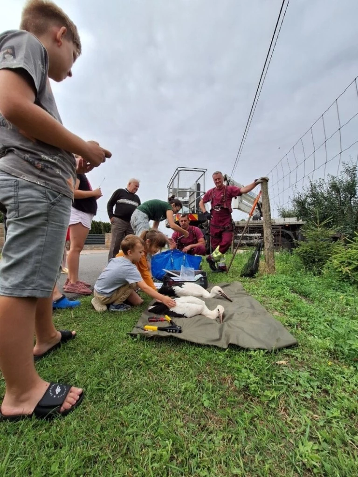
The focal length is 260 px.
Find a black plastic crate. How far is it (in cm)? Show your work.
Pixel: (175, 282)
Edges: (162, 279), (207, 279)
Span in pixels = 207 - 162 = 45 px
Physical span ≈ 52.9 cm
Distance from the camera = focal length × physical span / span in pixels = 260 × 52.9 / 45 = 305.6 cm
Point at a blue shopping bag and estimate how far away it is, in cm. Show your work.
Pixel: (173, 262)
Edges: (152, 265), (201, 257)
Span in pixels = √((201 - 152)² + (265 - 257)²) = 50 px
Physical span ≈ 69.1 cm
Distance from the camera = focal length × physical span / span in pixels = 260 × 69.1 / 50 = 359.3 cm
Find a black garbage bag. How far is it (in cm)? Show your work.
Pixel: (252, 262)
Edges: (246, 276), (261, 240)
Span in pixels = √((261 - 246)² + (276 - 240)²) = 39 px
Physical span ≈ 55.6 cm
Distance from the camera = focal length × physical span / span in pixels = 260 × 55.6 / 39 = 370.7 cm
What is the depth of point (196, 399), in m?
1.295
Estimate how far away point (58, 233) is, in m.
1.215
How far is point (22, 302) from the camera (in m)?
1.139
